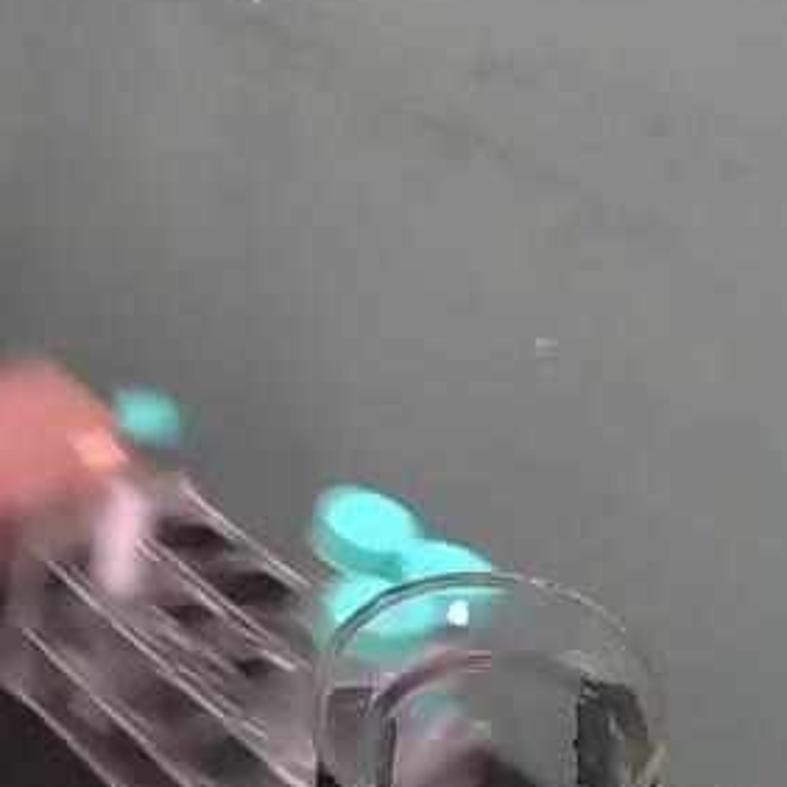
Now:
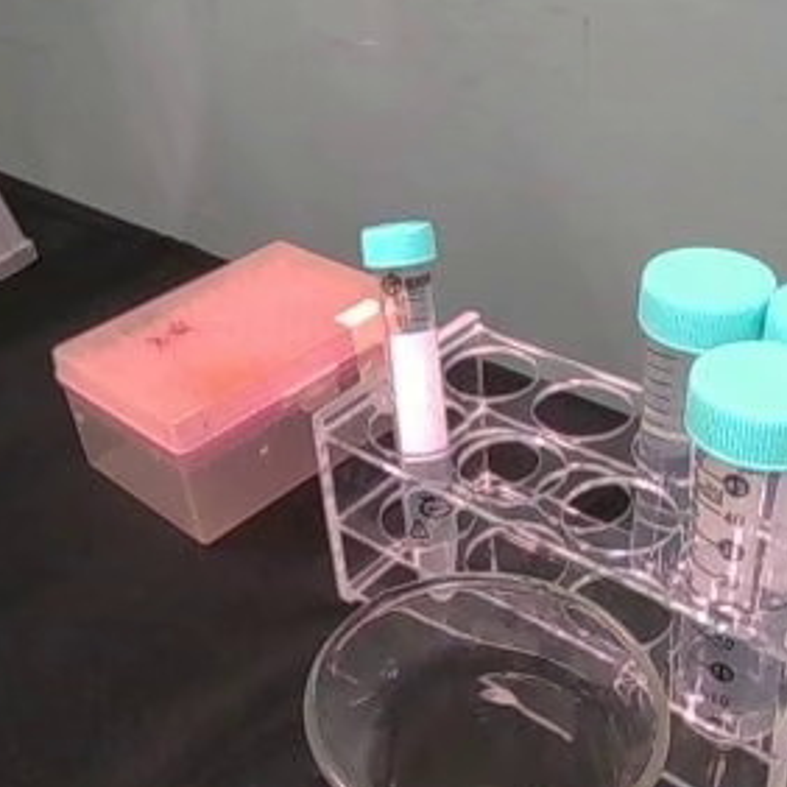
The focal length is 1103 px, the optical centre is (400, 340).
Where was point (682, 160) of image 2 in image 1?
[415, 387]
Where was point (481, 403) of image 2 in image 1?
[175, 559]
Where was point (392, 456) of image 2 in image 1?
[86, 583]
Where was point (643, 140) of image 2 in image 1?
[388, 360]
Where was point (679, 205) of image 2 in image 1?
[402, 423]
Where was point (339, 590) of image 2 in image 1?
out of view
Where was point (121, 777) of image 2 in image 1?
out of view
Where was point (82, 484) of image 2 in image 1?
out of view
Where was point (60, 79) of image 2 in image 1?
out of view
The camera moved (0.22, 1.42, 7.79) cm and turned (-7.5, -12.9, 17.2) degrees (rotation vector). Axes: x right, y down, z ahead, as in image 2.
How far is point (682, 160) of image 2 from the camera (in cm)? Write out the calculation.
Same point in image 1: (415, 387)
Lens distortion: small
Corrected for the turn = (415, 387) rotated by (7.5, 12.9, -17.2) degrees = (657, 198)
Shift in y = 198 - 160 = 38 px
Pixels from centre = 198 - 340 = -142 px
Depth = (focal length × move down - pixels from centre × move ahead) / shift = (1103 × 1.42 - (-142) × 7.79) / 38 = (1566.26 - (-1106.18)) / 38 = 2672.44 / 38 = 70.3 cm
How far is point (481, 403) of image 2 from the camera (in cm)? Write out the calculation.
Same point in image 1: (175, 559)
Lens distortion: small
Corrected for the turn = (175, 559) rotated by (7.5, 12.9, -17.2) degrees = (476, 429)
Shift in y = 429 - 403 = 26 px
Pixels from centre = 429 - 340 = 89 px
Depth = (focal length × move down - pixels from centre × move ahead) / shift = (1103 × 1.42 - 89 × 7.79) / 26 = (1566.26 - 693.31) / 26 = 872.95 / 26 = 33.6 cm
